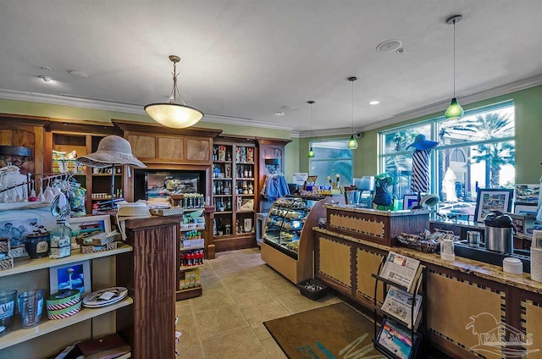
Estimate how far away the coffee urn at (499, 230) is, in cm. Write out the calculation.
Edges: (498, 210), (498, 253)
Real span ≈ 33.2 cm
Apparent span = 253 - 210 = 43 px
Focal length ≈ 240 px
Depth = focal length · real span / apparent span = 240 · 33.2 / 43 = 185.3 cm
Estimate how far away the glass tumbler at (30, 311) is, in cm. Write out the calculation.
Edges: (30, 290), (30, 327)
Real span ≈ 19.9 cm
Apparent span = 327 - 290 = 37 px
Depth = focal length · real span / apparent span = 240 · 19.9 / 37 = 129.1 cm
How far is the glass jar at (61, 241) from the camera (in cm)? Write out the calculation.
Edges: (60, 220), (60, 258)
Real span ≈ 22.7 cm
Apparent span = 258 - 220 = 38 px
Depth = focal length · real span / apparent span = 240 · 22.7 / 38 = 143.4 cm
